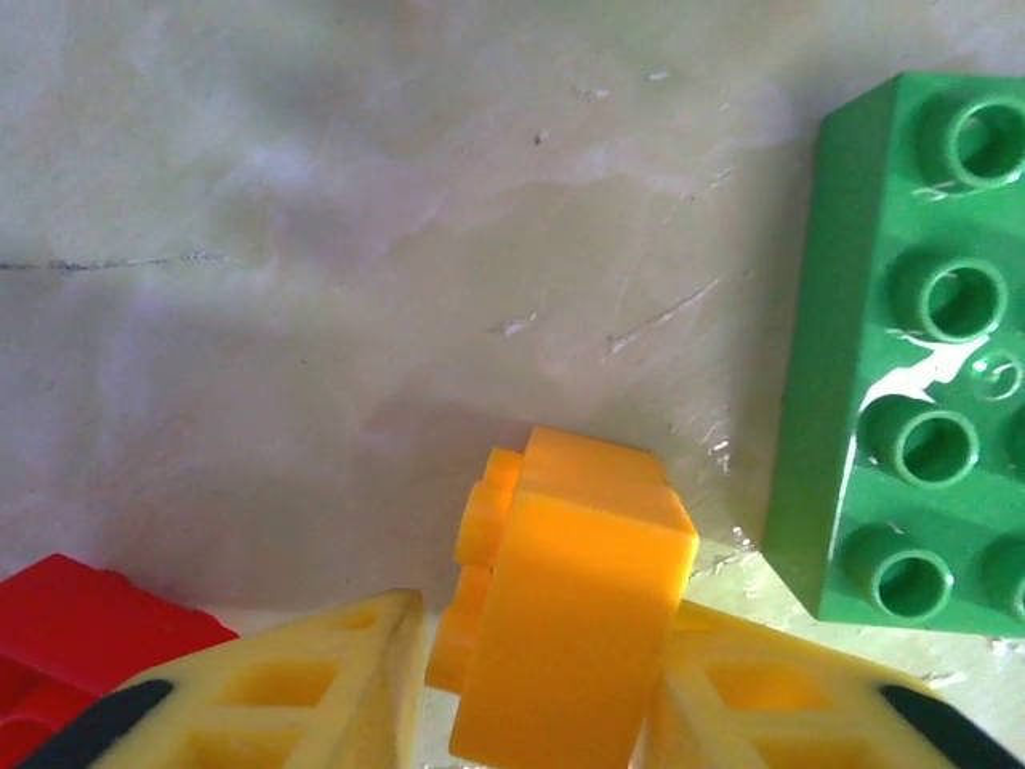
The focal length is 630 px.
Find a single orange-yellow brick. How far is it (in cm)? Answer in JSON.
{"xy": [577, 585], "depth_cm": 6.9}
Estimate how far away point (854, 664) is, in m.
0.067
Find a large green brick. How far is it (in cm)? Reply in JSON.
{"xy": [913, 351], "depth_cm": 7.1}
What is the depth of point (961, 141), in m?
0.068
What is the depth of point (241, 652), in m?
0.070
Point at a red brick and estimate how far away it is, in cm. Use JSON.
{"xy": [72, 617], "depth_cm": 8.7}
